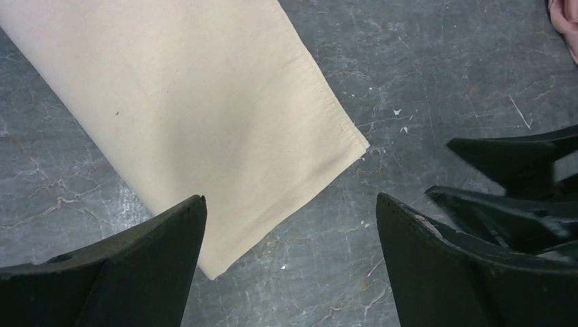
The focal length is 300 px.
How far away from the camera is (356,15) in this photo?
339 millimetres

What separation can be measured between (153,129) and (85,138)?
0.251 feet

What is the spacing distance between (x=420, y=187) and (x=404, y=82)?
0.438 ft

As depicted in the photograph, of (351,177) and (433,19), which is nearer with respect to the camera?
(351,177)

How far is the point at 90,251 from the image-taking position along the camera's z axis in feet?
0.269

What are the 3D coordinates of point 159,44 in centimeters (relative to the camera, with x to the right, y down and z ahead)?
(-10.3, -9.2, 22.4)

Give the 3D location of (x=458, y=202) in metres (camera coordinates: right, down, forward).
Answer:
(0.140, 0.032, 0.249)

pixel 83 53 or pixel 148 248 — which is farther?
pixel 83 53

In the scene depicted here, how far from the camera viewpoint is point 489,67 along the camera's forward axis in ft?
1.373

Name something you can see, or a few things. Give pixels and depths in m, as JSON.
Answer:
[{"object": "wrap", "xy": [198, 116], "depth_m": 0.232}]

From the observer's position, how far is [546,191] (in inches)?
10.55

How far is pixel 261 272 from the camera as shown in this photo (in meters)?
0.306

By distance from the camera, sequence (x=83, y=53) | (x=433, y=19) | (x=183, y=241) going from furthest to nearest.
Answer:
(x=433, y=19) → (x=83, y=53) → (x=183, y=241)

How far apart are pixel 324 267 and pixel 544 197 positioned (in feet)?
0.730

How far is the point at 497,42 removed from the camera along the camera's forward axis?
424mm

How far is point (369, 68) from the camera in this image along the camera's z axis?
348mm

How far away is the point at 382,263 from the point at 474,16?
1.184ft

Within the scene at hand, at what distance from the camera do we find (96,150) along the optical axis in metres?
0.253
